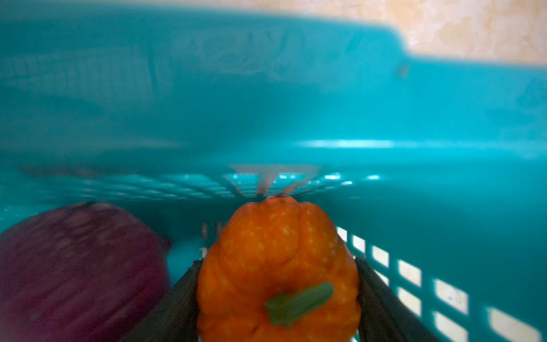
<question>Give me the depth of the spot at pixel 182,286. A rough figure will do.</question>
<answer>approx. 7 cm</answer>
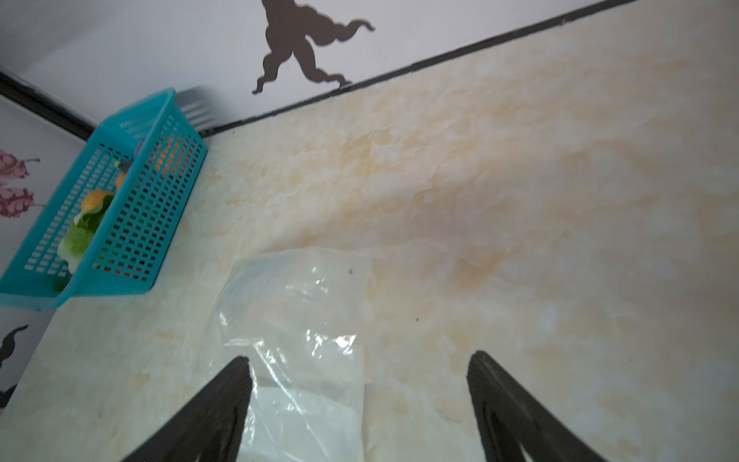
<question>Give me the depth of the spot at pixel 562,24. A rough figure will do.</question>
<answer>approx. 31 cm</answer>
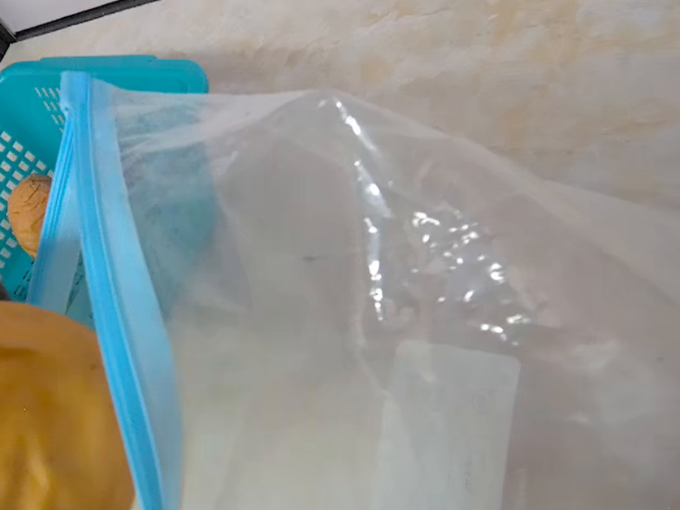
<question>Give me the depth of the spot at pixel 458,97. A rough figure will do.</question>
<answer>approx. 39 cm</answer>
